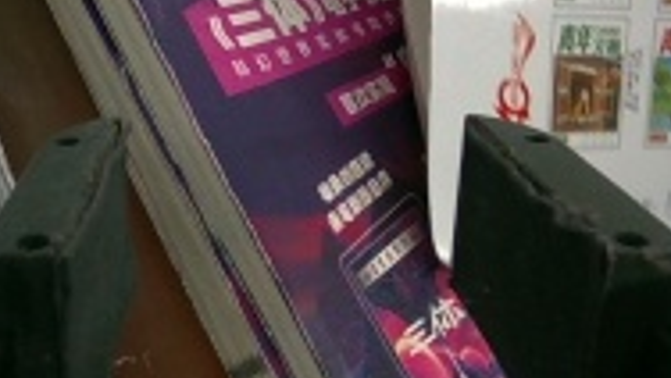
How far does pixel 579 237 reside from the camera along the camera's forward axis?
0.263ft

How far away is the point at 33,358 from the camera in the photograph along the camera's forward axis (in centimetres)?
7.1

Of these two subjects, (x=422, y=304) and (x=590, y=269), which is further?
(x=422, y=304)

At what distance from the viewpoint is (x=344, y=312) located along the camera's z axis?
17.1 centimetres

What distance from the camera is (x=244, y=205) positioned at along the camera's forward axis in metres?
0.17

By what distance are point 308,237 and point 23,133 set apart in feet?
0.21

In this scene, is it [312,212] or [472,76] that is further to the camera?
[472,76]

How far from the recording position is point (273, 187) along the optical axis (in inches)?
6.85

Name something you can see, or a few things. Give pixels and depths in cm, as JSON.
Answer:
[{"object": "glossy cover", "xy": [315, 51], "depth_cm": 21.1}]

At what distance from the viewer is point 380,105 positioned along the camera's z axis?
0.22 metres

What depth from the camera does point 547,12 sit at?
22.1 centimetres

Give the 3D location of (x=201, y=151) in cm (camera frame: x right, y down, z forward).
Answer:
(-2.9, -0.8, 16.4)

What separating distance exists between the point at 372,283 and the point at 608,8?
10.7 centimetres

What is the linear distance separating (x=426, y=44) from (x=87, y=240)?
15.4 centimetres

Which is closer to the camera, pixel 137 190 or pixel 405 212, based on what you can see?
pixel 137 190

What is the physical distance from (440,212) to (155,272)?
0.267 ft

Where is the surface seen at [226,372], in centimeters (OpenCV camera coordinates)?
(-2.3, 3.7, 16.0)

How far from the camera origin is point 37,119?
0.511 feet
